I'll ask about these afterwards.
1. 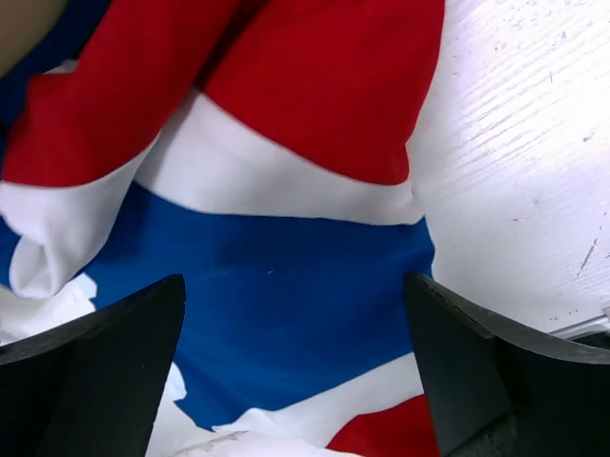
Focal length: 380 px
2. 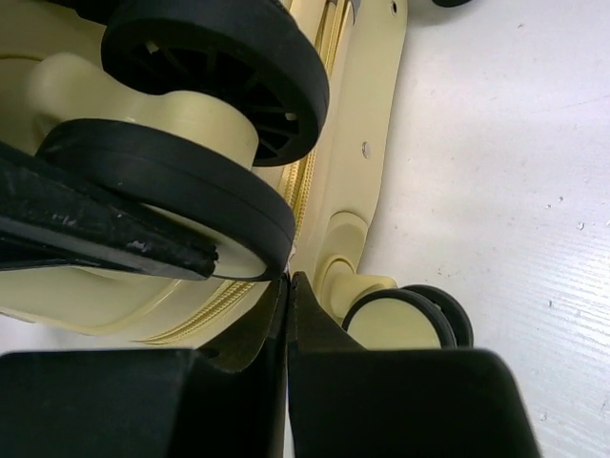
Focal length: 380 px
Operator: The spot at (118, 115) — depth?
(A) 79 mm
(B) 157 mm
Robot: A
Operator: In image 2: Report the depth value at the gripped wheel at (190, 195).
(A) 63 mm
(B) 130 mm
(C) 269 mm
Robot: A
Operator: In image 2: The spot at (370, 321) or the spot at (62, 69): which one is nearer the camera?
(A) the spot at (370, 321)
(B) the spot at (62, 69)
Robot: B
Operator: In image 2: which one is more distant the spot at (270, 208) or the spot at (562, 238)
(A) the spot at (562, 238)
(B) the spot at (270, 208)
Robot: A
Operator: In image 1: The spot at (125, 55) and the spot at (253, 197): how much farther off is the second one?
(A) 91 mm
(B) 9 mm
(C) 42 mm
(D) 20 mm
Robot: C
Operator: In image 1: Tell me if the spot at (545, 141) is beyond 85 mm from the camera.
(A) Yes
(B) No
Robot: A
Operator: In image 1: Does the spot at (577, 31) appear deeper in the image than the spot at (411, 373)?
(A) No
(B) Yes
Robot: A
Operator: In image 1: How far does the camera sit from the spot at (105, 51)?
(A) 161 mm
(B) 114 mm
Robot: B
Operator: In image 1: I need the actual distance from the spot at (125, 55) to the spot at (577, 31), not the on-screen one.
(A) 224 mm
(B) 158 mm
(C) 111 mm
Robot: B
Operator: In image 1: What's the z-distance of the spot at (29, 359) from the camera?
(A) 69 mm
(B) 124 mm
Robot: A
